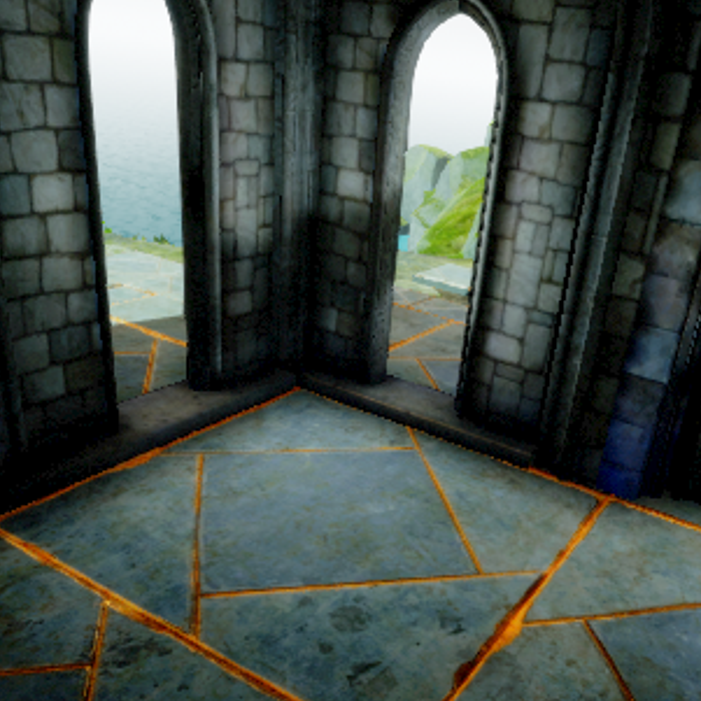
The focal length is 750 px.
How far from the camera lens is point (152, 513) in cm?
451

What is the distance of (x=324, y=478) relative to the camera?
5.01m

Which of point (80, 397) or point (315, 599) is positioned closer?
point (315, 599)

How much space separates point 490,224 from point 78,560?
3.32m

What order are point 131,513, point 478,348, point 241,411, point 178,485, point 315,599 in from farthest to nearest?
point 241,411, point 478,348, point 178,485, point 131,513, point 315,599

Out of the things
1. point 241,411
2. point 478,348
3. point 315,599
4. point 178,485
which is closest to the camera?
point 315,599

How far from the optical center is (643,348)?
15.3 feet

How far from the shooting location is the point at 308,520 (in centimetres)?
452

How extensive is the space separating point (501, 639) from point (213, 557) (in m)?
1.64

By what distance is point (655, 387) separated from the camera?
15.4 feet

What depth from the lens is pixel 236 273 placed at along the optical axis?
577 cm

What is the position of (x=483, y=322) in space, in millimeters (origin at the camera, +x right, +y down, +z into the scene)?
(981, -187, 5424)

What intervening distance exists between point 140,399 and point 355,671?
2984mm

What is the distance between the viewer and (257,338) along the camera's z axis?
614 cm

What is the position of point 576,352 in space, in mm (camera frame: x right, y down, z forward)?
(1533, 26, 4926)

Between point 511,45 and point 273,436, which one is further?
point 273,436

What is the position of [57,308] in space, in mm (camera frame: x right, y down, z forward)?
(-1681, -211, 4638)

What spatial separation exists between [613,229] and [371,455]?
225cm

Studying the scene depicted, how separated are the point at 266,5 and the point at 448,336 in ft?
12.2

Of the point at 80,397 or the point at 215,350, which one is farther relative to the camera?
the point at 215,350

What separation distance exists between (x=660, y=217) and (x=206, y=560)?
3327 millimetres

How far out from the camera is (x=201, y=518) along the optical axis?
449 cm

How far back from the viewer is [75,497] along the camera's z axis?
183 inches
